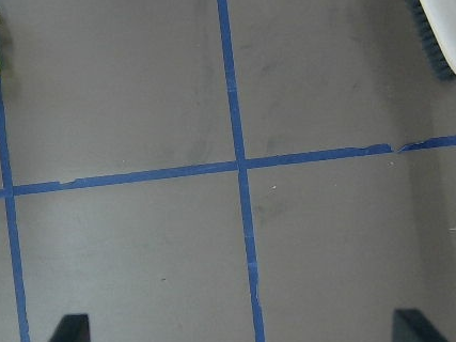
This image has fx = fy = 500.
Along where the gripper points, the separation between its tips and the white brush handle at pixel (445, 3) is 12.3 inches.
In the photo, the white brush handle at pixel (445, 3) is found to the right of the gripper.
